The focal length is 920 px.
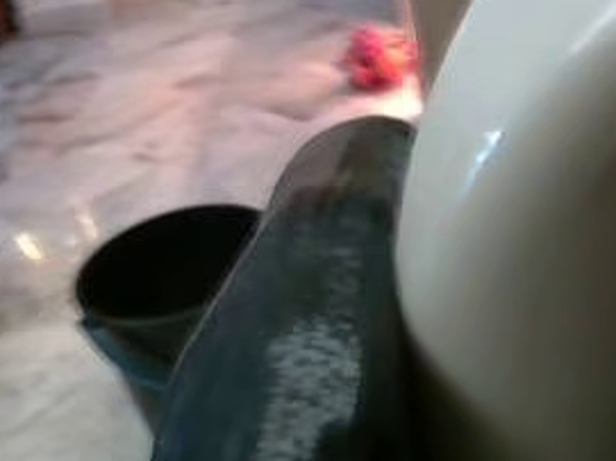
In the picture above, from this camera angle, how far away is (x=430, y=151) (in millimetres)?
59

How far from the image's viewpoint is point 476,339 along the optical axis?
2.29 inches

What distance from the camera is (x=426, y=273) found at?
5.9 centimetres

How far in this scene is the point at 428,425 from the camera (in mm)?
64

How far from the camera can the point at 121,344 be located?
108.4 centimetres

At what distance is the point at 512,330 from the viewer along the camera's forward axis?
0.057 meters

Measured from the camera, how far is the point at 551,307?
0.183 ft

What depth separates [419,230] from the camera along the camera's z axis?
0.059m
